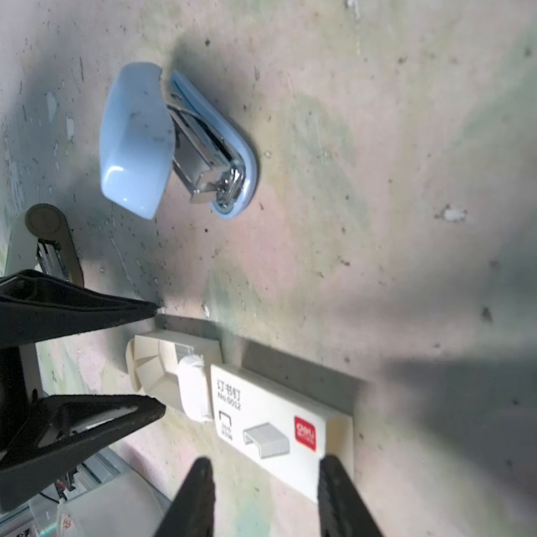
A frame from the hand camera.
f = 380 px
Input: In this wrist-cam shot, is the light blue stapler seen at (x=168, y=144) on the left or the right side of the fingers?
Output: left
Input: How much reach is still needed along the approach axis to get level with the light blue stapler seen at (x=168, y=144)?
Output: roughly 2.0 inches
